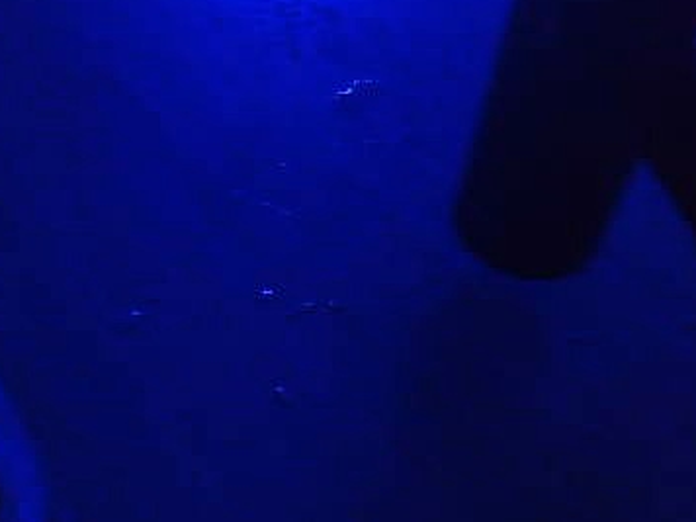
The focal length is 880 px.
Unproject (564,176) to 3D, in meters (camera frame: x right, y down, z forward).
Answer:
(0.078, -0.030, 0.324)

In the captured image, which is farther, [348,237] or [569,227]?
[348,237]

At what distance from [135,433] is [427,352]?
0.13 m

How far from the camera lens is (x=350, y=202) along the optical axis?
1.487 ft

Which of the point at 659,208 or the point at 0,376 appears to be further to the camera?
the point at 659,208

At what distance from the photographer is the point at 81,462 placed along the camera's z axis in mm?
343

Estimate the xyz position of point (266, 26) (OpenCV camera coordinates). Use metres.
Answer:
(-0.051, -0.147, 0.549)

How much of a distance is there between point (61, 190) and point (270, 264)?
0.12 metres

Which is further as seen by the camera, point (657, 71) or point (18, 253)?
point (18, 253)

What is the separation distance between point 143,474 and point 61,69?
0.26 metres

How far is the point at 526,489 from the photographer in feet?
1.17

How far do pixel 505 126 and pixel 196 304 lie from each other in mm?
162

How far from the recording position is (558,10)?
0.28m

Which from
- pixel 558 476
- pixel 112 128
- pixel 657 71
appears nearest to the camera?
pixel 657 71

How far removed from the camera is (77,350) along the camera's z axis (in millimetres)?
376

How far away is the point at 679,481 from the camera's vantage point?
367 millimetres

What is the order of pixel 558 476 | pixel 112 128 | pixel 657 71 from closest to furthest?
pixel 657 71 < pixel 558 476 < pixel 112 128

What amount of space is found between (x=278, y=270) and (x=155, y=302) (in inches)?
2.34

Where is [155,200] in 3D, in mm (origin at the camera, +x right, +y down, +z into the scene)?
(-96, -30, 439)

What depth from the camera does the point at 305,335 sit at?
39.4 centimetres

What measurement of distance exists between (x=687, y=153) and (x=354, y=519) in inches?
7.00

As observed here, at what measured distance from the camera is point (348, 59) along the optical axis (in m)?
0.53

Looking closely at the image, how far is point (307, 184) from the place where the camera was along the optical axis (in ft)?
1.50
